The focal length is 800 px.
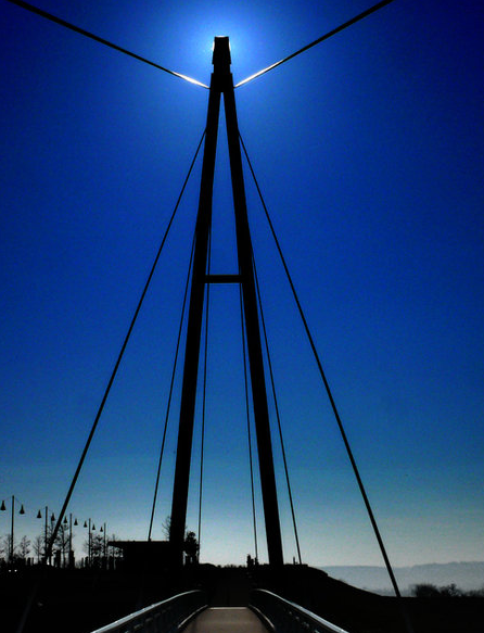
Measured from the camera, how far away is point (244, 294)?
926 inches

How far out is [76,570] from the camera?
78071 millimetres

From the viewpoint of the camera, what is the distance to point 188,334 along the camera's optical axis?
76.2 feet

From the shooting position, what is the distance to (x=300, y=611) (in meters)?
13.4

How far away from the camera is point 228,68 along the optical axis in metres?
22.5

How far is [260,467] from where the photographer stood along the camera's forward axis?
78.0ft

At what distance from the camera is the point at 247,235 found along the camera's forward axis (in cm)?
2274

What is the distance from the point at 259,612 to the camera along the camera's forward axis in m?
29.7

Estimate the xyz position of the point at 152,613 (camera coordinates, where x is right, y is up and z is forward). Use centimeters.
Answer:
(-167, -553, 1506)

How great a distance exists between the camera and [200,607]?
3338 centimetres
